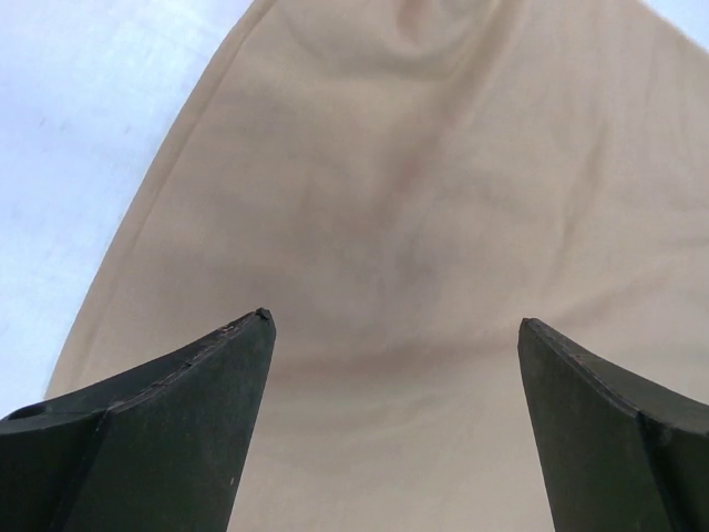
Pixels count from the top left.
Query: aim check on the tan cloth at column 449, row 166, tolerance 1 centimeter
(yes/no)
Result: No.
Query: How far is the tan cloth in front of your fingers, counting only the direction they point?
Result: 9.1 centimeters.
